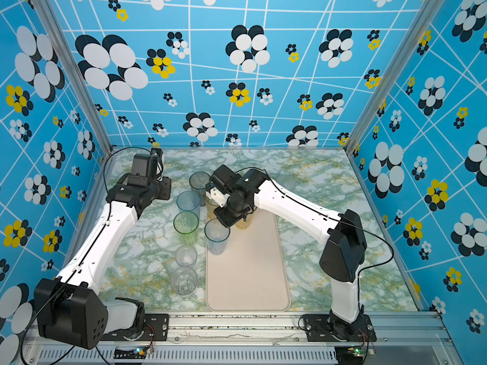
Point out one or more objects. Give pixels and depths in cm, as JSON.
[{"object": "blue frosted tall glass", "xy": [188, 200], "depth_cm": 94.4}, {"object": "green clear glass", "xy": [185, 221], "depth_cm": 89.2}]
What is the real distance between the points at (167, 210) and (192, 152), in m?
0.334
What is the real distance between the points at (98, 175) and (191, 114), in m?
0.527
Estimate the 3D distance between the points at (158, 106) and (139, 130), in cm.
17.0
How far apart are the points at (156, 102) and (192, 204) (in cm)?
46.9
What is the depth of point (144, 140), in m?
1.239
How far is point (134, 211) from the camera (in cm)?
53.7
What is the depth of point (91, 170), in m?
1.148
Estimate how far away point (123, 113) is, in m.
1.123
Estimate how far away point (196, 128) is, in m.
1.191
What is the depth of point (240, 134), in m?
1.225
